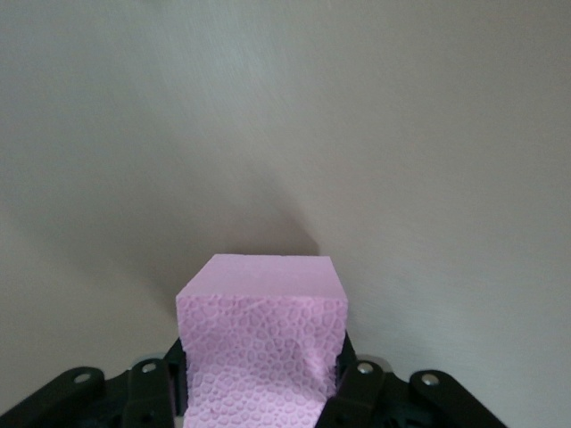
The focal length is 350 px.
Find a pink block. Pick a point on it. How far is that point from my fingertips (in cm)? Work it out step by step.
Where the fingertips would meet: pixel (266, 348), depth ≈ 16.4 cm
Pink block: pixel (262, 318), depth ≈ 12.0 cm
Ahead = object depth - fingertip depth = 12.0 - 16.4 = -4.4 cm
Right of the fingertips ≈ 0.1 cm
Down from the fingertips ≈ -2.7 cm
Straight-line distance = sqrt(ahead^2 + right^2 + down^2) = sqrt((-4.4)^2 + 0.1^2 + (-2.7)^2) = 5.2 cm
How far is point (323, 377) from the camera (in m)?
0.12
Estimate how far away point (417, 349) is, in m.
0.20
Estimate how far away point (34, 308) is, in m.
0.19
